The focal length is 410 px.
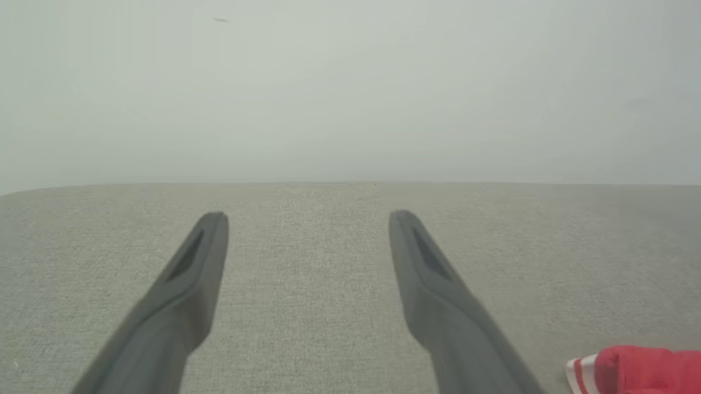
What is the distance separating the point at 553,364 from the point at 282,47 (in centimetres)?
47.8

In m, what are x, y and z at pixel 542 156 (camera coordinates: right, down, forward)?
(0.307, -0.067, 0.679)

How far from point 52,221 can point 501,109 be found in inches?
23.51

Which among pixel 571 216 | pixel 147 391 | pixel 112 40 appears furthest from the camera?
pixel 112 40

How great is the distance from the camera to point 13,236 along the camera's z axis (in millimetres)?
349

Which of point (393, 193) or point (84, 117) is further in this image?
point (84, 117)

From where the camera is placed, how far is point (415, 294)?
85mm

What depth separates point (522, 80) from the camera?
61.5cm

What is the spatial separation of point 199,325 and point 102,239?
327mm

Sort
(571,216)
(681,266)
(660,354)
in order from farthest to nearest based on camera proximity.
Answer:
(571,216)
(681,266)
(660,354)

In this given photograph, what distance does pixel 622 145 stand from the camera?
68.7cm

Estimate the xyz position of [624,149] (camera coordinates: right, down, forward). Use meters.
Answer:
(0.447, -0.079, 0.690)

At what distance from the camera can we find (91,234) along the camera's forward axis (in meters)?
0.352

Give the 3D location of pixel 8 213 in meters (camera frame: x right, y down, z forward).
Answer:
(-0.348, 0.017, 0.388)

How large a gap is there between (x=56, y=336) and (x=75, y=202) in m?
0.207

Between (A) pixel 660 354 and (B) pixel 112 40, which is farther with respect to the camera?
(B) pixel 112 40

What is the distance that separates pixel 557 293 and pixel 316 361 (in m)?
0.189

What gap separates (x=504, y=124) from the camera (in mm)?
645

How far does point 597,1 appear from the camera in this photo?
57.2cm

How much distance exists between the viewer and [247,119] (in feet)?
1.947

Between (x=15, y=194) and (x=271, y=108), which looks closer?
(x=15, y=194)

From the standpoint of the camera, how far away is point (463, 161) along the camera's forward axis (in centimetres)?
66.6

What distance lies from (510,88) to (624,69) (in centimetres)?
17.4
